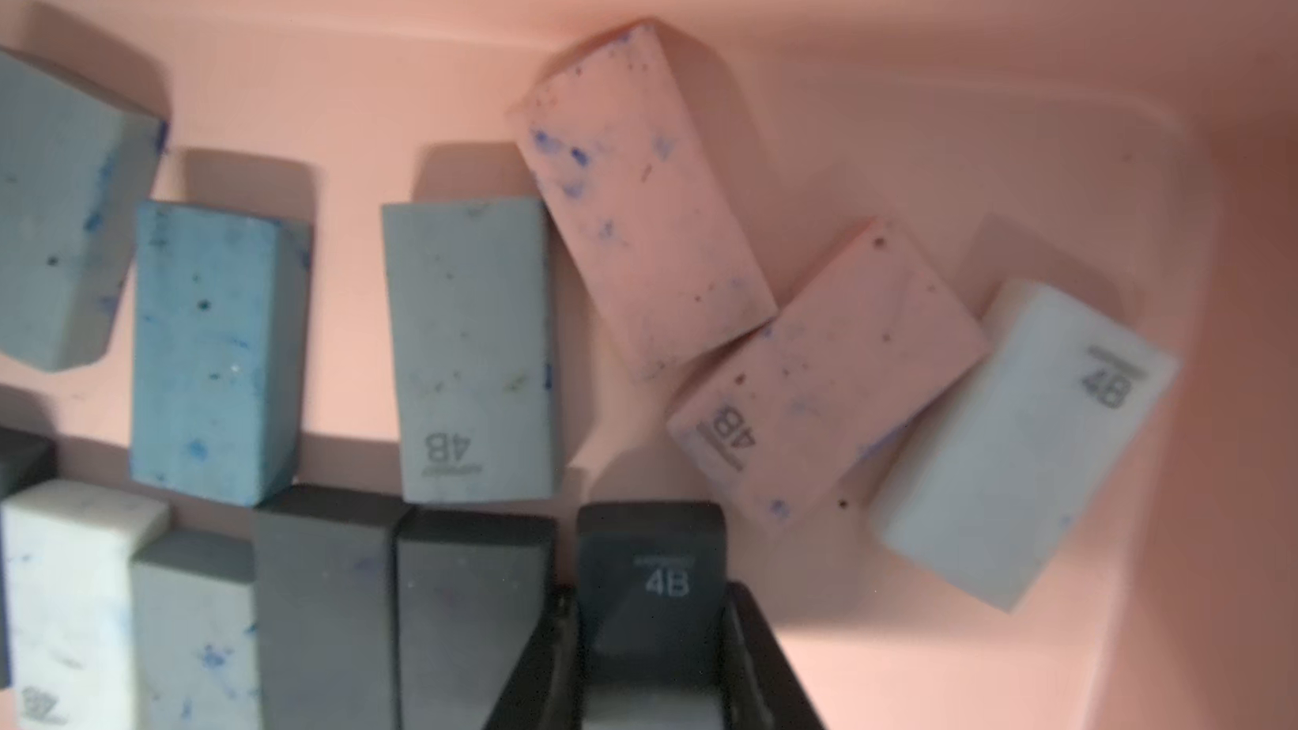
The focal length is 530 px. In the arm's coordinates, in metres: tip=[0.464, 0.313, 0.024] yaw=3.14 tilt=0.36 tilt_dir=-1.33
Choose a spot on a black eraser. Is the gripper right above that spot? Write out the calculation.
Black eraser: pixel (652, 566)
Where the gripper would land: (638, 603)
Gap right in the image ≈ 0.003 m
Gap up in the image ≈ 0.013 m
Image right, in the arm's axes = (cos(yaw), sin(yaw)) = (cos(3.14), sin(3.14)) = (-1.000, 0.002)
Image up, in the arm's axes = (-sin(yaw), cos(yaw)) = (-0.002, -1.000)
Move = gap right * image right + gap up * image up = 0.003 * (-1.000, 0.002) + 0.013 * (-0.002, -1.000) = (-0.003, -0.013) m
Target = tip + move = (0.464, 0.313) + (-0.003, -0.013) = (0.461, 0.300) m
Distance to move = sqrt((-0.003)^2 + (-0.013)^2) = 0.013 m
Lined up (within 0.02 m)? 0.013 < 0.02, so yes
